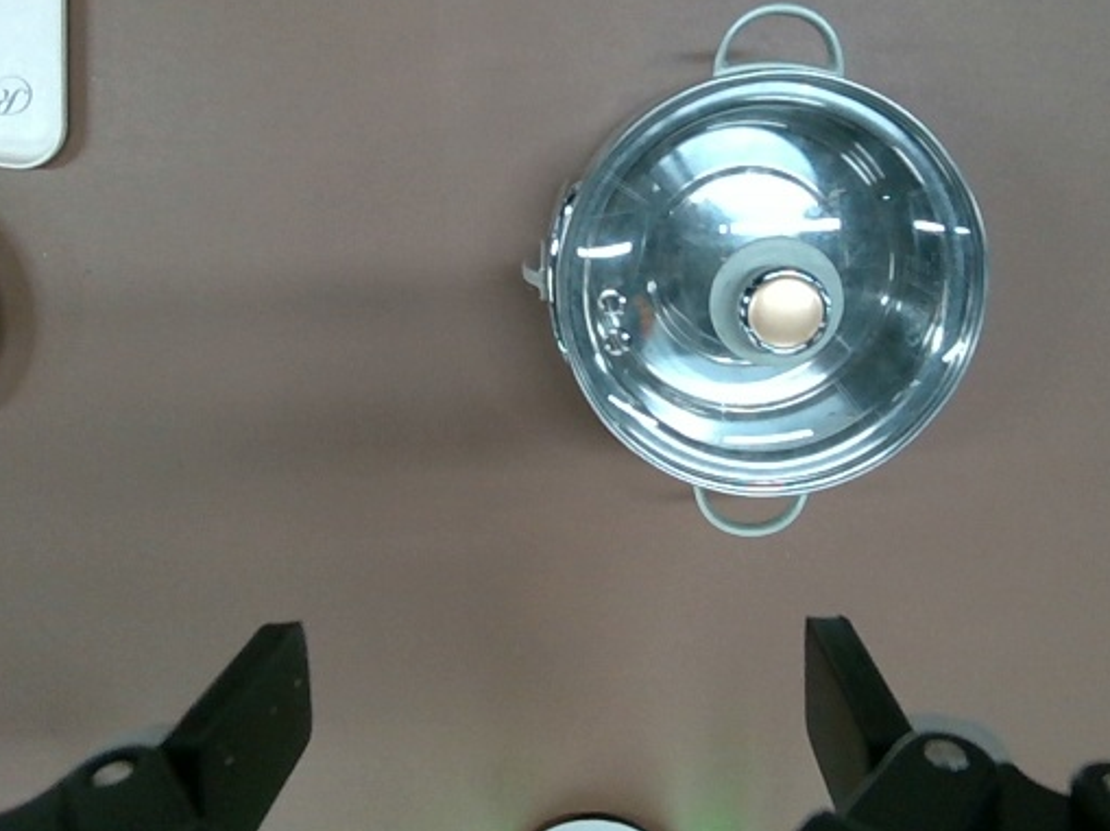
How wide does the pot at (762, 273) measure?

24.1 cm

